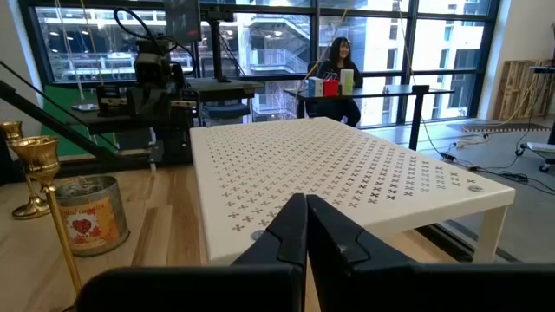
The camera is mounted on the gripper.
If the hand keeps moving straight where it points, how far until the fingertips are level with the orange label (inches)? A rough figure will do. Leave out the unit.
9
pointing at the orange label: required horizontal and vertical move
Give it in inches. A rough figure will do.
10 left, 6 down
